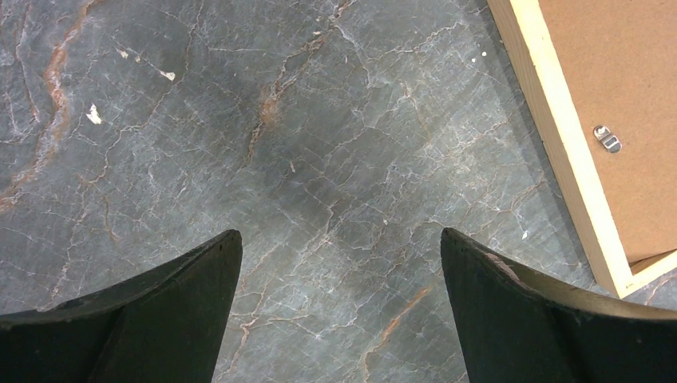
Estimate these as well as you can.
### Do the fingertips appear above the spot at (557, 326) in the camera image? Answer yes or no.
Yes

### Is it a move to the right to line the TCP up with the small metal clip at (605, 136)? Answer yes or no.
Yes

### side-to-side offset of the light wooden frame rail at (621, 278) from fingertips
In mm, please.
206mm right

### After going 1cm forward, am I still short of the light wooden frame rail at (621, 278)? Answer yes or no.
Yes

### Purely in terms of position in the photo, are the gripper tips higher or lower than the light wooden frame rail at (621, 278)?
Higher

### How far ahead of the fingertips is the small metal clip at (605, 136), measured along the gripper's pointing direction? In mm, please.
Roughly 92mm

